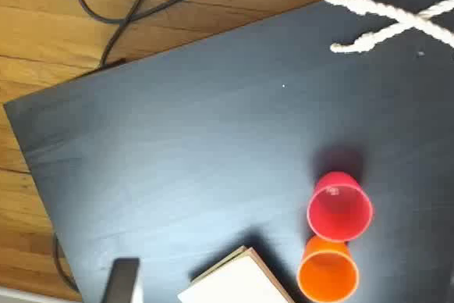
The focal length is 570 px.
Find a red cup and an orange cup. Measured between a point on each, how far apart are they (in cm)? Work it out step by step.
Red cup: at (339, 208), depth ≈ 77.2 cm
Orange cup: at (328, 275), depth ≈ 76.9 cm
Offset across the image ≈ 9.2 cm
Depth offset = 77.2 - 76.9 = 0.3 cm
Straight-line distance = √(offset across the image² + depth offset²) = √(9.2² + 0.3²) = 9.2 cm
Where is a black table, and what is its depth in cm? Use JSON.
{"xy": [150, 173], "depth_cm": 81.7}
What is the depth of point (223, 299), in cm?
82.1
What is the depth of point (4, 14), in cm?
131.8
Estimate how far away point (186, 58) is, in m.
0.748
